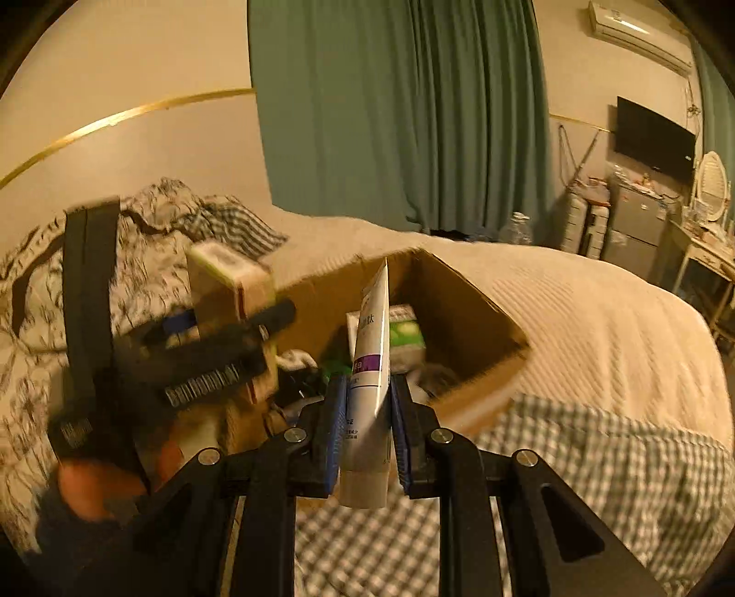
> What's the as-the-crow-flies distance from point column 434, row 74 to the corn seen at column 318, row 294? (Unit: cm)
Not in view
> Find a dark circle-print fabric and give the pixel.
Not found
> What distance is there between point column 477, row 114 and point column 396, row 154? (Unit: cm)
79.7
